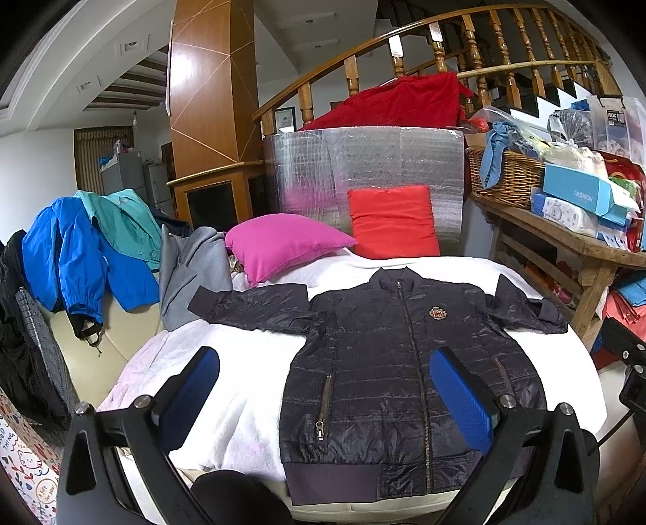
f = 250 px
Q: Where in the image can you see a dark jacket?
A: [404, 364]
